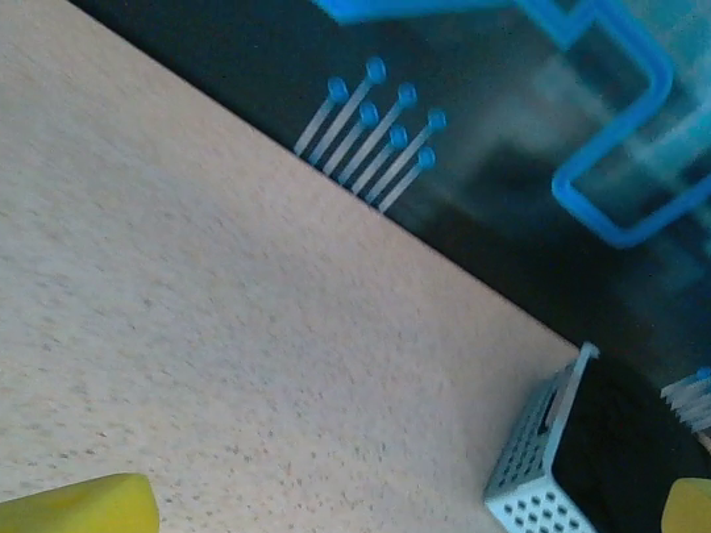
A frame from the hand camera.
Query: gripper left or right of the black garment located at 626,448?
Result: left
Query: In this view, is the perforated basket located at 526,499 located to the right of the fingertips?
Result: yes
